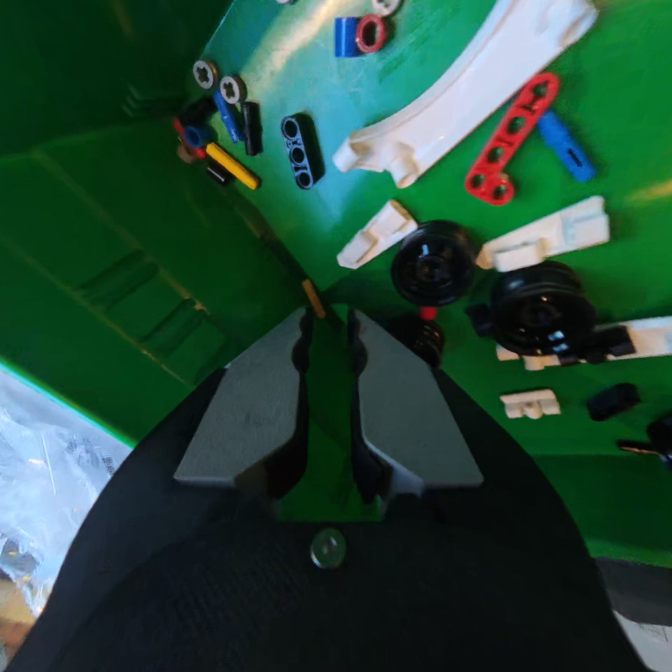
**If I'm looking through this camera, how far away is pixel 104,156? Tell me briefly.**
Its depth is about 10.3 centimetres.

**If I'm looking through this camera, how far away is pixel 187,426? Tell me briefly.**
Its depth is about 7.5 centimetres.

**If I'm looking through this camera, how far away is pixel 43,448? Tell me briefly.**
Its depth is about 24.2 centimetres.

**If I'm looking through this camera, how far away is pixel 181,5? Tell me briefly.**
Its depth is about 8.1 centimetres.

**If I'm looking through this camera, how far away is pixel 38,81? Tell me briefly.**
Its depth is about 7.4 centimetres.

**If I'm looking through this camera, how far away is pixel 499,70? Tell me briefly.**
Its depth is about 8.2 centimetres.

